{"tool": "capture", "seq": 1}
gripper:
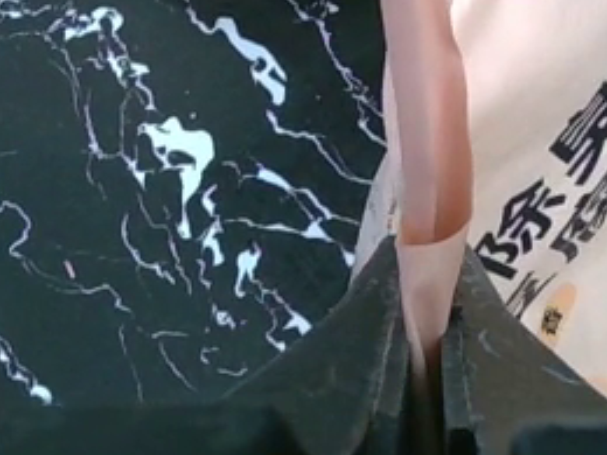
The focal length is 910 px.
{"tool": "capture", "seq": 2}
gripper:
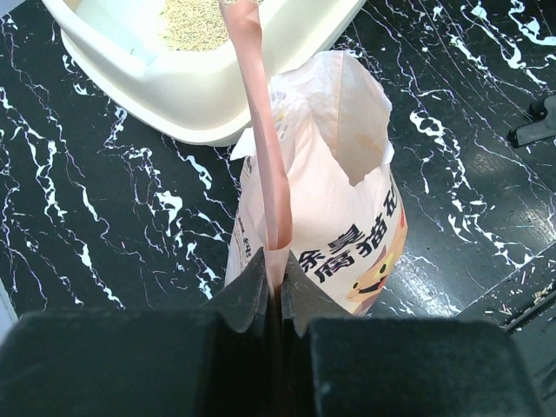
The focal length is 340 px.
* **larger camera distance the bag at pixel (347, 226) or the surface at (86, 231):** the surface at (86, 231)
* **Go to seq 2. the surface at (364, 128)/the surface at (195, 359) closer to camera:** the surface at (195, 359)
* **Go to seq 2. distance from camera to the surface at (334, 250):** 19cm
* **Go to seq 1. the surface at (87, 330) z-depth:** 44cm
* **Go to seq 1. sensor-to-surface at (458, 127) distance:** 11cm
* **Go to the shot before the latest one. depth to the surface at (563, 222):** 20cm
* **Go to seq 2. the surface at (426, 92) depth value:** 40cm
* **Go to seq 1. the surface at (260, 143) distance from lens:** 42cm
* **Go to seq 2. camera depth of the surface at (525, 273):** 35cm
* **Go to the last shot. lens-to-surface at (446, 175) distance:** 38cm
